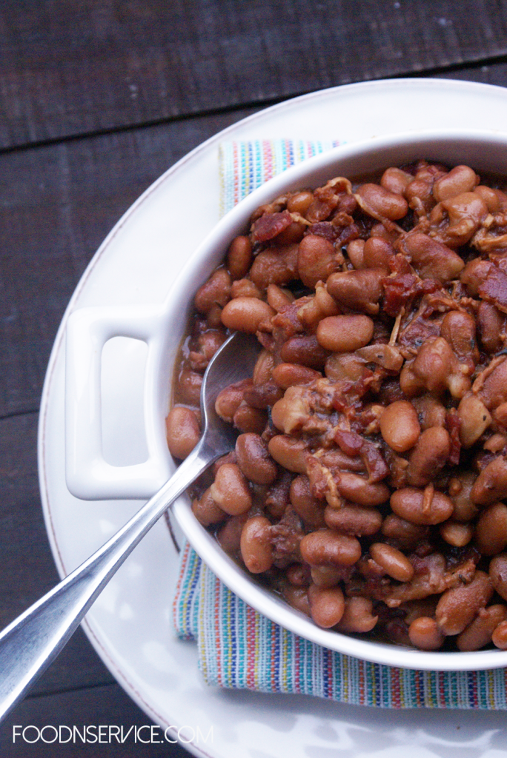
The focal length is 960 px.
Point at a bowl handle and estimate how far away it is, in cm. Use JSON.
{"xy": [90, 411], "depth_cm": 20.9}
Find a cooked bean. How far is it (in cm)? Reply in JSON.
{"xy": [463, 604], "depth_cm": 19.9}
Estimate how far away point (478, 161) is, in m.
0.223
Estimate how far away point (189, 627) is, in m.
0.236
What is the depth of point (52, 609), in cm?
20.2
